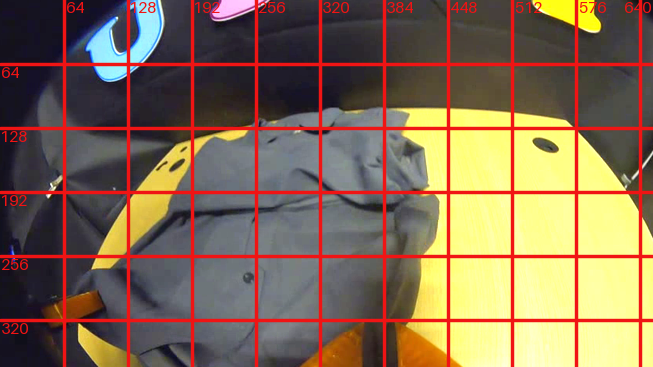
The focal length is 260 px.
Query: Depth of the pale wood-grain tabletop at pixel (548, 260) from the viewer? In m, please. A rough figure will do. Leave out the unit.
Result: 0.17
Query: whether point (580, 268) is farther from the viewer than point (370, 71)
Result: no
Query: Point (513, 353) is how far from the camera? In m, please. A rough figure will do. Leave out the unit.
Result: 0.12
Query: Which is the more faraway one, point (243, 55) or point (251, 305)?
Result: point (243, 55)
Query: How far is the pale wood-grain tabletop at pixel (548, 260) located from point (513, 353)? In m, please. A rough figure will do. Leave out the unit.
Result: 0.12
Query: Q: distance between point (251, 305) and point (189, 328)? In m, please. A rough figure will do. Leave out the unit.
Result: 0.09
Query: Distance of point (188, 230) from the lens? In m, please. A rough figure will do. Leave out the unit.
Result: 0.33
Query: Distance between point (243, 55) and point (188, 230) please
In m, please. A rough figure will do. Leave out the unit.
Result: 0.35
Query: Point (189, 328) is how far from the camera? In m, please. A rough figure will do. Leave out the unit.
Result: 0.21
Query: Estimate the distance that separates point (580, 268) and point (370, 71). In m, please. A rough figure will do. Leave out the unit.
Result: 0.47
